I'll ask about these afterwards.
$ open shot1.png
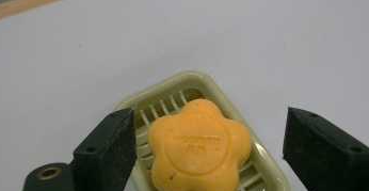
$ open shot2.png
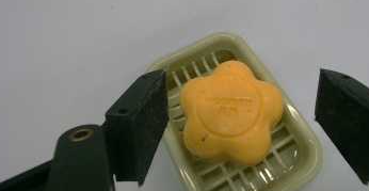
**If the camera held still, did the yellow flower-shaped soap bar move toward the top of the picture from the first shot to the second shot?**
Yes.

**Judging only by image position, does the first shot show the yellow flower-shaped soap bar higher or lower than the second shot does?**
Lower.

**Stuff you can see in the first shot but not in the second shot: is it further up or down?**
Up.

